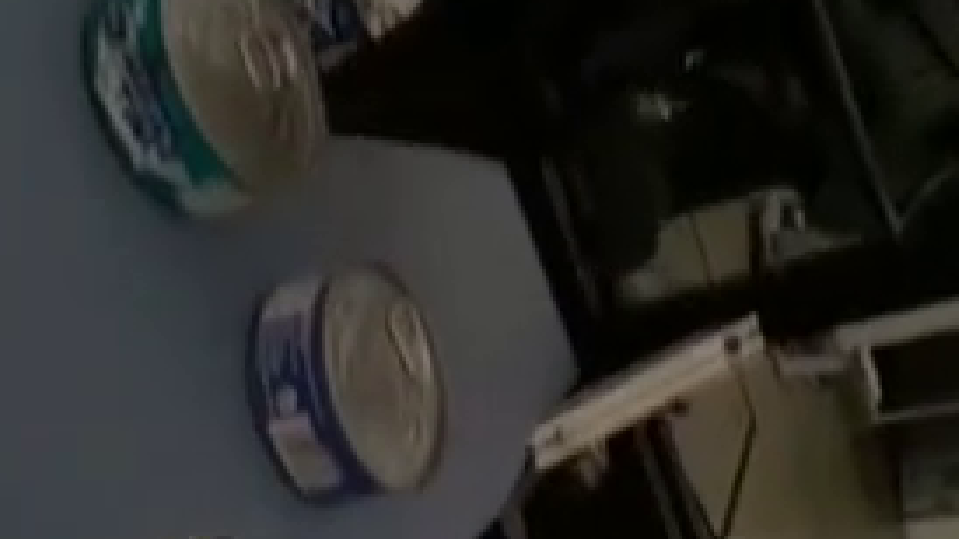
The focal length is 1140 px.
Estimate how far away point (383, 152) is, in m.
0.516
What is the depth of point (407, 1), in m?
0.490
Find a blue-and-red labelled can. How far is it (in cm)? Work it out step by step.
Position in the image: (344, 376)
Edges: (323, 278), (368, 490)
Apparent size = sqrt((368 - 323)^2 + (490 - 278)^2) = 217 px
Actual size: about 7.4 cm
Distance from the camera = focal length * actual size / apparent size = 1140 * 7.4 / 217 = 38.9 cm
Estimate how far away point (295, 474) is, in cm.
39.4
